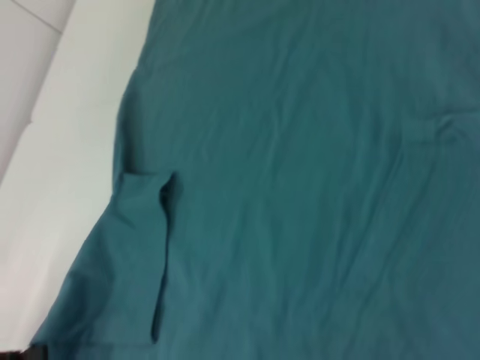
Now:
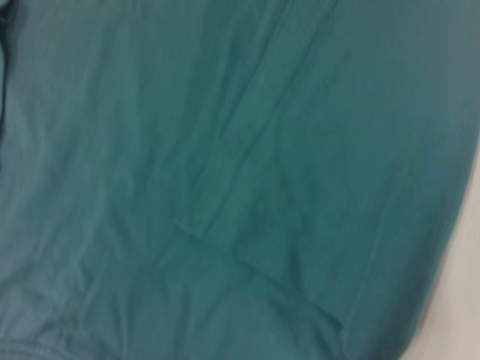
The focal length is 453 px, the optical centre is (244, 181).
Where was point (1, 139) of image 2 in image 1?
[165, 287]
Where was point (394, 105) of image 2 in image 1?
out of view
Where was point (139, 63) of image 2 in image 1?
[270, 224]
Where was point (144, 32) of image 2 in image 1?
[273, 200]
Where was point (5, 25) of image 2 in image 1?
[166, 197]
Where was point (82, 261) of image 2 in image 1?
out of view
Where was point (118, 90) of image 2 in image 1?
[255, 246]
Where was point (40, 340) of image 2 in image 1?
out of view
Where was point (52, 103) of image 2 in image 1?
[203, 257]
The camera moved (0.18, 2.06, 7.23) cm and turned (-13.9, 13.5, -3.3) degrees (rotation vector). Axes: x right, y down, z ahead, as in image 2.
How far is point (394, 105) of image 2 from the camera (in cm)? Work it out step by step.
Same point in image 1: out of view, so can't triangulate
Depth by eye ~ 22.2 cm
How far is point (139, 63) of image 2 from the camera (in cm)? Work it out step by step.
Same point in image 1: (270, 224)
Lens distortion: small
With the camera's turn undone = (270, 224) rotated by (13.9, -13.5, 3.3) degrees = (162, 111)
Parallax in y = 111 - 63 = 48 px
Pixels from centre = 111 - 181 = -70 px
Depth = (focal length * move down - pixels from centre * move ahead) / parallax = (453 * 2.06 - (-70) * 7.23) / 48 = (933.18 - (-506.1)) / 48 = 1439.28 / 48 = 30.0 cm
